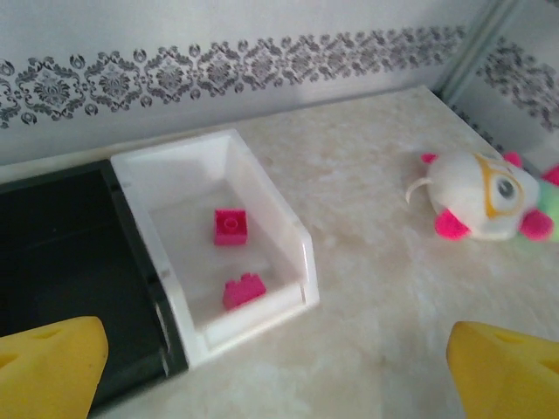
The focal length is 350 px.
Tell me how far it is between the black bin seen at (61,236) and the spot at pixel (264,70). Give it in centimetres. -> About 30.5 centimetres apart.
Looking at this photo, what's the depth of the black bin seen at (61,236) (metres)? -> That's 0.322 metres.
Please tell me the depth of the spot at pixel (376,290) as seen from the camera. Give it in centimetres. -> The spot at pixel (376,290) sits about 35.5 centimetres away.
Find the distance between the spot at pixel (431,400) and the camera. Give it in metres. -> Roughly 0.299 metres from the viewpoint.
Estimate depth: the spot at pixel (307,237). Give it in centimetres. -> About 28.4 centimetres from the camera.
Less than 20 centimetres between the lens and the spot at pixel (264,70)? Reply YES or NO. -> NO
